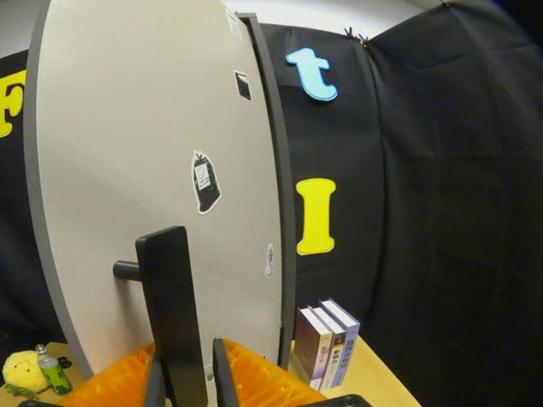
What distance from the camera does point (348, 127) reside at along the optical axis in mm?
967

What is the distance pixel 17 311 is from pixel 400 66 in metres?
1.716

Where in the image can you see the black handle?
(172, 322)

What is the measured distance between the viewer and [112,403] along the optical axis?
0.197 ft

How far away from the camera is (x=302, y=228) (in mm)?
931

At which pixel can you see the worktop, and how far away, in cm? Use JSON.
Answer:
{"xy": [383, 384], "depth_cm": 49.9}

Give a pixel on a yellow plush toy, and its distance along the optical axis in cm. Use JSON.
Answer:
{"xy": [22, 373], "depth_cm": 35.9}

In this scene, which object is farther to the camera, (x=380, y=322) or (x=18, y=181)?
(x=380, y=322)

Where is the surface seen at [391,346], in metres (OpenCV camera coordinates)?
(0.531, 0.620, 0.928)

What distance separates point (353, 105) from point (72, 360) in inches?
54.79

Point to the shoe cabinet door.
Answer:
(141,159)

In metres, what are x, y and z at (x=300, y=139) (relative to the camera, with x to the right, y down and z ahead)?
(0.104, -0.238, 0.911)

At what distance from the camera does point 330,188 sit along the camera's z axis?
953 mm

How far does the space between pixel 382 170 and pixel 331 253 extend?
40.1cm

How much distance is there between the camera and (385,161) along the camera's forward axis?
101.2 centimetres

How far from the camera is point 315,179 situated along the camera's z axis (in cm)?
93.4

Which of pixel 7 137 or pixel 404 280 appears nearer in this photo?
pixel 7 137

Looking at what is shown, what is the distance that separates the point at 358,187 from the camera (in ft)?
3.239

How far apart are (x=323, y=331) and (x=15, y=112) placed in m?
1.106

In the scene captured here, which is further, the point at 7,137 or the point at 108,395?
the point at 7,137

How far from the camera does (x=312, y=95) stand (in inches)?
36.22
